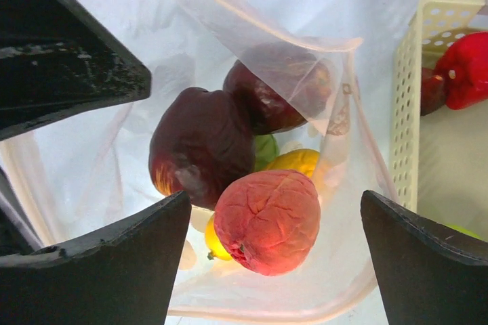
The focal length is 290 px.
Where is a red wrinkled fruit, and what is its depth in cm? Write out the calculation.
Pixel: (268, 219)
Edge pixels: (213, 222), (319, 222)
Apparent span = 319 - 213 = 106 px
True span: about 6.1 cm
Distance from the camera = focal length * true span / apparent span = 290 * 6.1 / 106 = 16.7 cm
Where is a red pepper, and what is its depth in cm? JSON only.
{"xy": [481, 65], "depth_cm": 28.3}
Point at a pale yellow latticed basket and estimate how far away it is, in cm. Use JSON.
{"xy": [407, 135], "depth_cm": 28.6}
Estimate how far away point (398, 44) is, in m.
0.362
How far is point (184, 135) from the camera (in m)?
0.188
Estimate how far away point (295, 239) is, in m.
0.158
